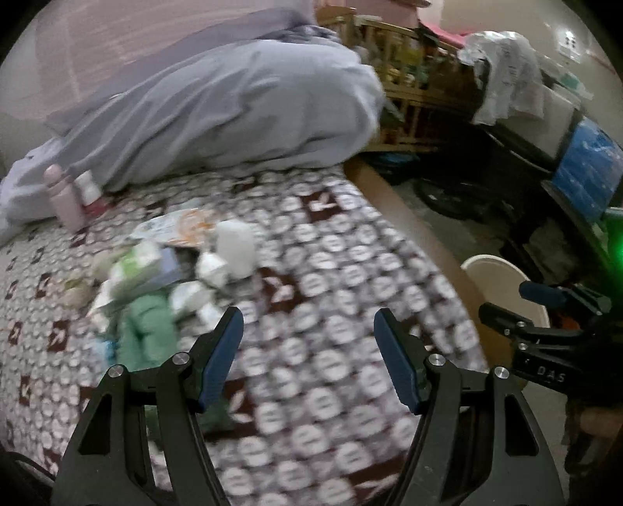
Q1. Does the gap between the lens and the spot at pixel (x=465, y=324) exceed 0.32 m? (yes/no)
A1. No

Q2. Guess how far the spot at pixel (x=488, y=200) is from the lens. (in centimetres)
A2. 103.1

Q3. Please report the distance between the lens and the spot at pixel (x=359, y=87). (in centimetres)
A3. 31.5

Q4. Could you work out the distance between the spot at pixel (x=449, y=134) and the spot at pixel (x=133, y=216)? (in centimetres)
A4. 141.6

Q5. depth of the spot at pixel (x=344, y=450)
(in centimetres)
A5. 14.0

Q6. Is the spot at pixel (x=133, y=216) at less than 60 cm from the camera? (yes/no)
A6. Yes

